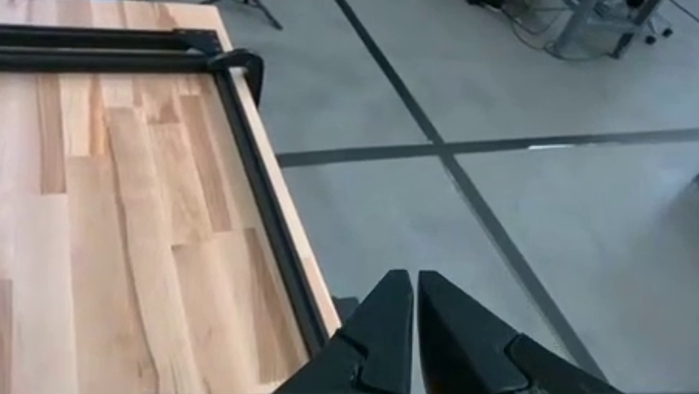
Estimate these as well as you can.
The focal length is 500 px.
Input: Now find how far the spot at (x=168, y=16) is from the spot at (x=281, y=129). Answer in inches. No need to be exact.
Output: 49 in or so.
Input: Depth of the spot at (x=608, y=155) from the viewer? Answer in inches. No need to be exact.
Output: Around 98 in.
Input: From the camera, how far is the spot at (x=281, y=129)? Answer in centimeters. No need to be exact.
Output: Estimated at 203 cm.
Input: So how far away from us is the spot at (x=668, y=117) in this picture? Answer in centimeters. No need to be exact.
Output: It's roughly 296 cm from the lens.
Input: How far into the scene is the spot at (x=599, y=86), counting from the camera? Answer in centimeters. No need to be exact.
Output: 301 cm from the camera.
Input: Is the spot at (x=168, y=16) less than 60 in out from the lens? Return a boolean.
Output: True
